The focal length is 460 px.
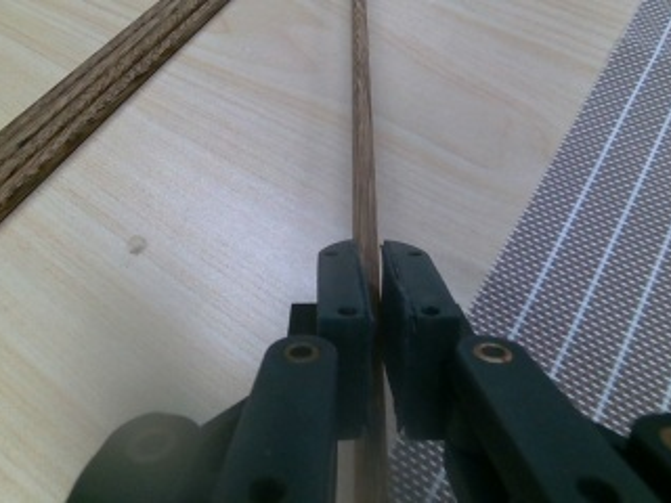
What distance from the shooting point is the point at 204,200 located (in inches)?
5.62

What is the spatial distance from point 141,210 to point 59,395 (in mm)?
57

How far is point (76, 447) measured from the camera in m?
0.114

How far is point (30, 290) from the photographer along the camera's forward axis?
13.2cm

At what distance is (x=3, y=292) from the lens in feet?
0.433

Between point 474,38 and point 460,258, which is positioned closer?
point 460,258

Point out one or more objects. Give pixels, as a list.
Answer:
- chopstick (363, 137)

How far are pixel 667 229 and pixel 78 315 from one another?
171 mm

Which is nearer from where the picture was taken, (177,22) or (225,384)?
(225,384)

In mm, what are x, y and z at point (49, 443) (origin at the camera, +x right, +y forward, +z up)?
(-73, 114, -49)

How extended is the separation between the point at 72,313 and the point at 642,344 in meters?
0.156

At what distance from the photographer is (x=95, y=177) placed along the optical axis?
148 millimetres

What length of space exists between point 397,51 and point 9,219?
14.3 cm

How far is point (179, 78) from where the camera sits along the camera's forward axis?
0.165m

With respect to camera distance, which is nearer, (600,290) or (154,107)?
(600,290)

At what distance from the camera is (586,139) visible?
0.483 ft

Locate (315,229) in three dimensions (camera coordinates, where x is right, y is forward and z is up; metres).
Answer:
(-0.006, 0.137, 0.007)

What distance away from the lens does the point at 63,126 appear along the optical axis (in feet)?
0.501
